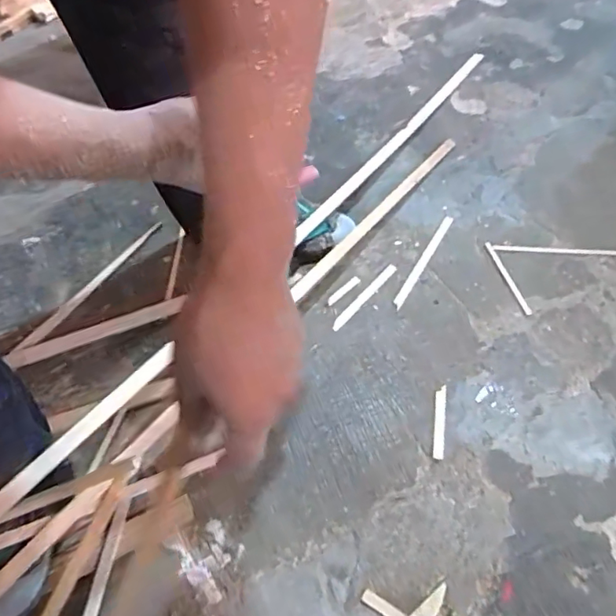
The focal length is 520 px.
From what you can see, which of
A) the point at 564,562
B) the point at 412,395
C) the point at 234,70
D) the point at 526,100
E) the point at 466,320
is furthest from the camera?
the point at 526,100

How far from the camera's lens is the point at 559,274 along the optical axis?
79.6cm

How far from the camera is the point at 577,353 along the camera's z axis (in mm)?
710

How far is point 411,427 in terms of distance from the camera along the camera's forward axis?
0.66 meters

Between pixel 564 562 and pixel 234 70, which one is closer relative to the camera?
pixel 234 70

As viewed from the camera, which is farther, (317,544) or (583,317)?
(583,317)

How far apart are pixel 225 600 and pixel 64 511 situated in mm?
197

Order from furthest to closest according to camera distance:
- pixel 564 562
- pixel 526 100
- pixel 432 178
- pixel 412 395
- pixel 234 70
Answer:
1. pixel 526 100
2. pixel 432 178
3. pixel 412 395
4. pixel 564 562
5. pixel 234 70

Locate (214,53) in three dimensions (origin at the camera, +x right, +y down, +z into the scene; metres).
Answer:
(-0.049, -0.133, 0.273)

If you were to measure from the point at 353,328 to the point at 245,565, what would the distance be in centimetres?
34.0

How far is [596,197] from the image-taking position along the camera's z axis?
2.923 ft

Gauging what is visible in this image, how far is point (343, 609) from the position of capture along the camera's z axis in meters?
0.55

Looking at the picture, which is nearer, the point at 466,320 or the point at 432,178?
the point at 466,320

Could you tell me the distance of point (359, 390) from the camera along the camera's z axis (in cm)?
70.0

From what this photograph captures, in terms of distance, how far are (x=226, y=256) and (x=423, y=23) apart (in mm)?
1240

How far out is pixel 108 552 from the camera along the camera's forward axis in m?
0.58

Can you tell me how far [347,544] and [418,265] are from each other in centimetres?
41.7

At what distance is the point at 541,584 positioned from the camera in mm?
550

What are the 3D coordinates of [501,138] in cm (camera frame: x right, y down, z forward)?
(37.1, -32.4, 100.3)

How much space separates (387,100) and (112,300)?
0.68 metres

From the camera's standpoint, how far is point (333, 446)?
2.142 ft

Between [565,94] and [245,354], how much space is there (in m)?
1.06

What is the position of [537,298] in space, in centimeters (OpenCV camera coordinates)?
(34.0, -1.5, 77.5)
